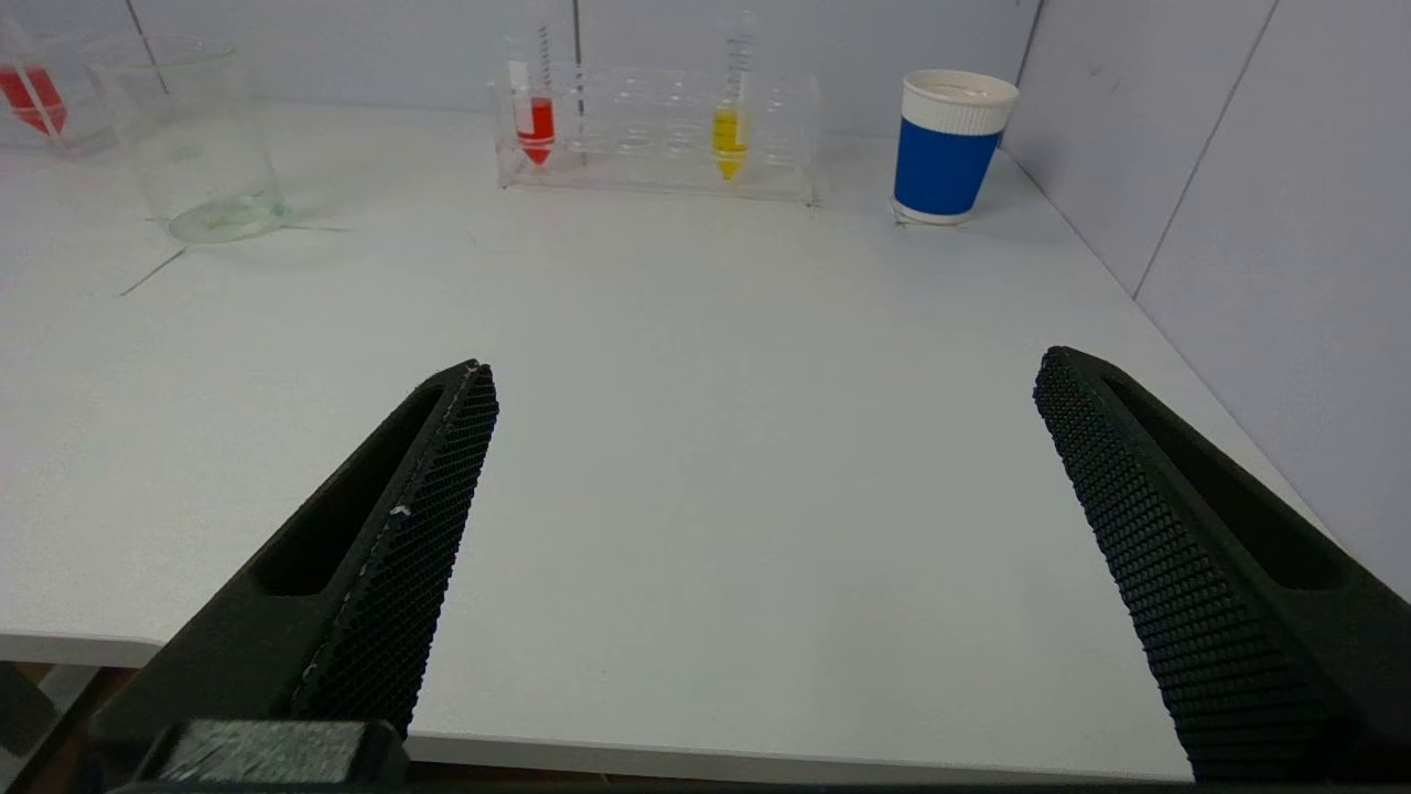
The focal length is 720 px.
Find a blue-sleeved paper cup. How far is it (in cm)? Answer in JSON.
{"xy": [957, 103], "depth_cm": 45.9}
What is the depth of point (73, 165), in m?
0.53
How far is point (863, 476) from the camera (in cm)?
30.6
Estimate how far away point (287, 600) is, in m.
0.07
